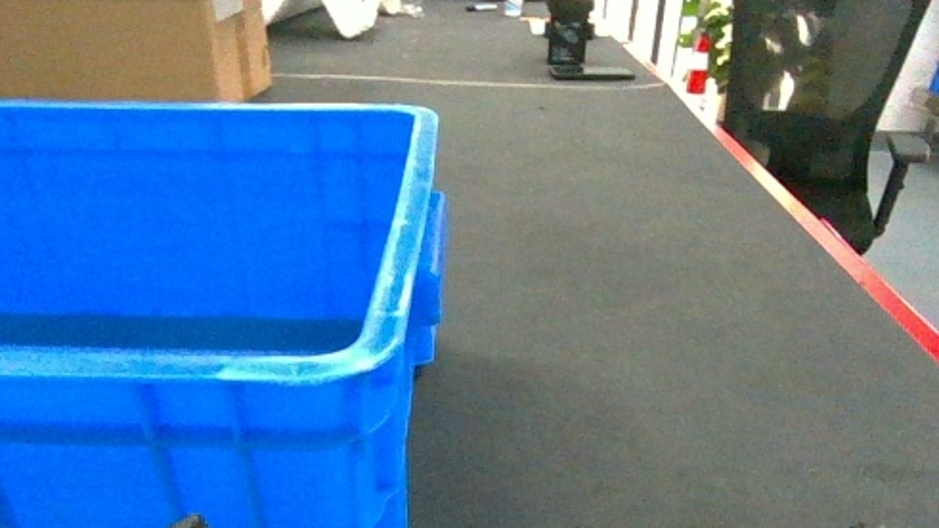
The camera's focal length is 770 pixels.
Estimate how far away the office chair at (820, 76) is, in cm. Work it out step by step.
Physical span ≈ 43.1 cm
Opposite edges: (731, 63), (892, 87)
Span in pixels = √((892 − 731)² + (87 − 63)²) = 163 px
Distance = focal length × physical span ÷ span in pixels = 770 × 43.1 ÷ 163 = 203.6 cm
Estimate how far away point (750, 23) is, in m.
2.157
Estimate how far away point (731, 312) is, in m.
0.648
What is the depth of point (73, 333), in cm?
55.3
